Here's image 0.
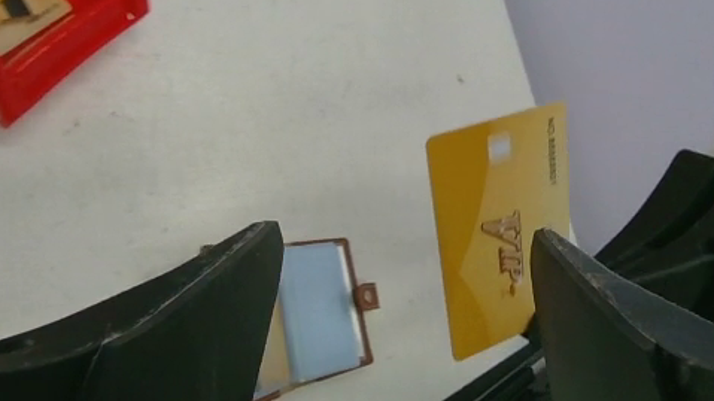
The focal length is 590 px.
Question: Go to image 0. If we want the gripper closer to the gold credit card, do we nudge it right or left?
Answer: right

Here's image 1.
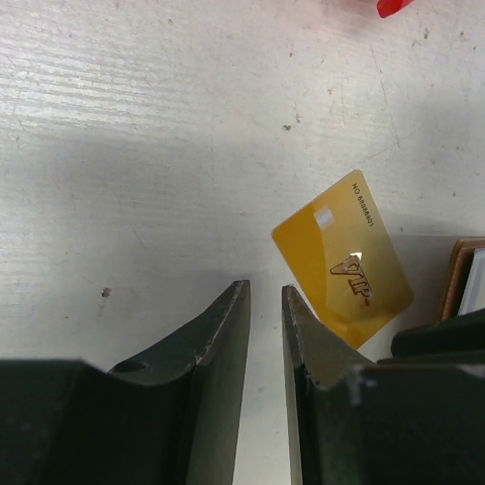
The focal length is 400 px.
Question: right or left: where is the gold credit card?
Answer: right

